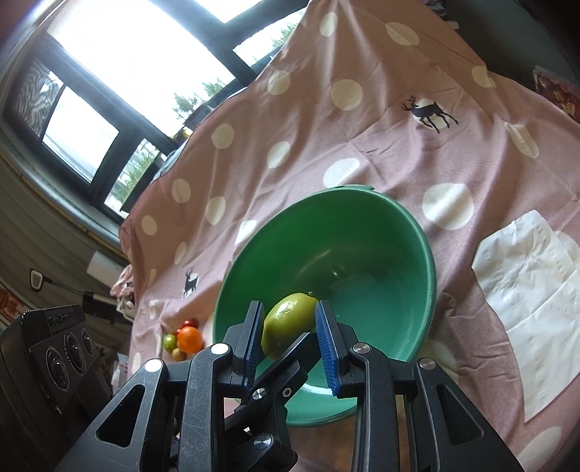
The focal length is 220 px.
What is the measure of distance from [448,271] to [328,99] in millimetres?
394

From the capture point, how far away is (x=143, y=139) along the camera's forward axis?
3.147ft

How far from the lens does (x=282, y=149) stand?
0.444 meters

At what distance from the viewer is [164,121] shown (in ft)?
3.249

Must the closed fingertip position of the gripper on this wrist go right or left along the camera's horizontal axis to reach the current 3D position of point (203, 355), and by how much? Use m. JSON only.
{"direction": "left", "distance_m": 0.033}

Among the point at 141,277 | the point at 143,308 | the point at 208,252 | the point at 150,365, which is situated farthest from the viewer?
the point at 141,277

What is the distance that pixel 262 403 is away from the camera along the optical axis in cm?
7.5

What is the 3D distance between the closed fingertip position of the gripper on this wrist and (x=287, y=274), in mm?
122

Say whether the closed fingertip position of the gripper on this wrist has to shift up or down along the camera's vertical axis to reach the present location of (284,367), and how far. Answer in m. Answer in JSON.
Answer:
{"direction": "down", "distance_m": 0.020}

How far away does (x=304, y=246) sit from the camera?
24.2cm

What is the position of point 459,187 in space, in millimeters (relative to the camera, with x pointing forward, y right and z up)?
(196, 197, 71)

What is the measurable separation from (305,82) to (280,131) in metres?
0.132

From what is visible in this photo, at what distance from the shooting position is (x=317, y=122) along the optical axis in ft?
1.333

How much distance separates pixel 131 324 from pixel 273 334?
1657 millimetres

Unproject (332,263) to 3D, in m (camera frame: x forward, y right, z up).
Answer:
(0.234, 0.046, -0.015)

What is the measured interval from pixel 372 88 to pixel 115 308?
5.664 feet

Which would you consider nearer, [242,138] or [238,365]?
[238,365]

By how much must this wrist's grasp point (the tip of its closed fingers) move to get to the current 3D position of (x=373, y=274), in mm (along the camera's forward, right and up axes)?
(76, 80, 12)

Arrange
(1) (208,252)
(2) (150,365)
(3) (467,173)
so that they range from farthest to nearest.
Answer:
1. (1) (208,252)
2. (3) (467,173)
3. (2) (150,365)

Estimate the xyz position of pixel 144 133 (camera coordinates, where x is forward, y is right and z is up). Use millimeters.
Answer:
(896, -775, 623)

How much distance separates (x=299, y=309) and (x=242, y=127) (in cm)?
50.5

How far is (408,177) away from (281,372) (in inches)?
10.28

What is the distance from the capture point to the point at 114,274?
1.014m

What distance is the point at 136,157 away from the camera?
104.0 cm

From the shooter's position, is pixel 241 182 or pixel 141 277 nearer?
pixel 241 182

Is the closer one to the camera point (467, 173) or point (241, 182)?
point (467, 173)

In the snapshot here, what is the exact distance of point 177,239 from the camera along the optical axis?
62.6 centimetres
